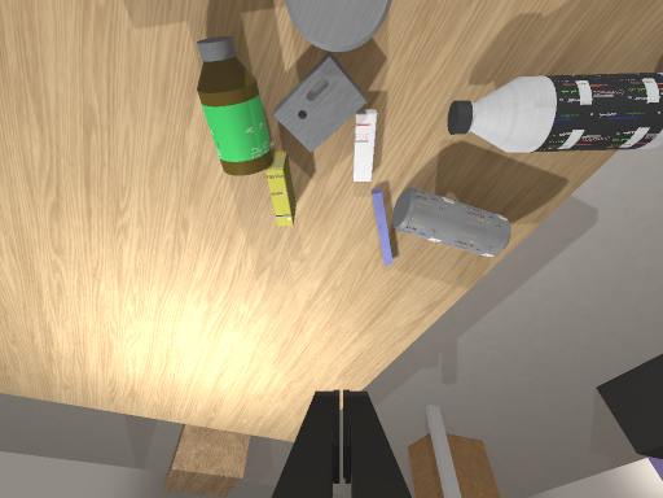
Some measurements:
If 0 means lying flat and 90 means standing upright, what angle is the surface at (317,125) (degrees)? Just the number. 0
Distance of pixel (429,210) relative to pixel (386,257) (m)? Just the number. 0.113
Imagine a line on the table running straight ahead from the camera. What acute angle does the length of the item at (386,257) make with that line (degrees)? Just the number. 13
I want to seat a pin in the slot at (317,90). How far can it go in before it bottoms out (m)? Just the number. 0.005
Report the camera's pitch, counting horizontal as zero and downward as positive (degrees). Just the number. 49
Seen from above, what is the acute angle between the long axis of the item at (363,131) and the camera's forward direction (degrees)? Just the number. 0
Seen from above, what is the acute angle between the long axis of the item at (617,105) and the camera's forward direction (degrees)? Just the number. 89
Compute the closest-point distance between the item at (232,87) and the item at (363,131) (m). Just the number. 0.087
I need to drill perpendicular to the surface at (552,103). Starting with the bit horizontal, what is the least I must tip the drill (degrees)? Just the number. 53
